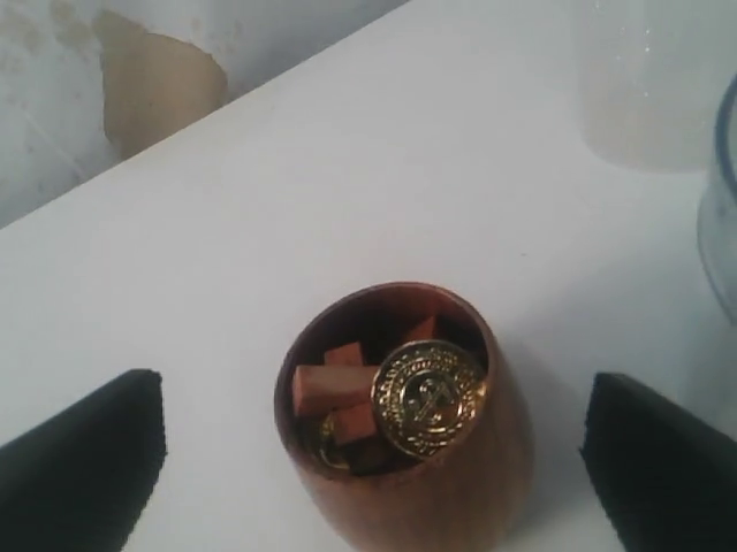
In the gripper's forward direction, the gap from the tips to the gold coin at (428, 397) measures 3.0 centimeters.
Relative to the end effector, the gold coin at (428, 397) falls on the right.
